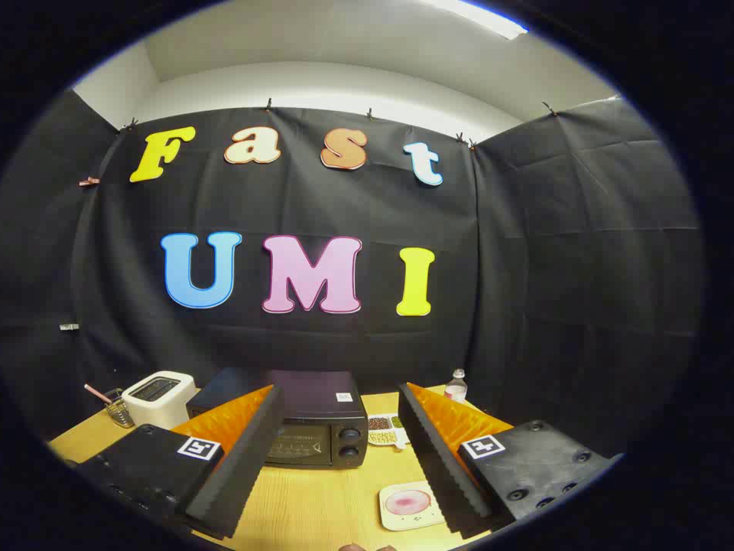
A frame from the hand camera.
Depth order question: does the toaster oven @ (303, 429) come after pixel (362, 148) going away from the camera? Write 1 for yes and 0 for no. 0
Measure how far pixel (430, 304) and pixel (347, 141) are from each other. 35.7 inches
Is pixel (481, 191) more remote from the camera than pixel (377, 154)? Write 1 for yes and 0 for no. 1
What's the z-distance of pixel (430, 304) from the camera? 41.7 inches
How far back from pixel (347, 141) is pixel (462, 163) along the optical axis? 9.5 inches
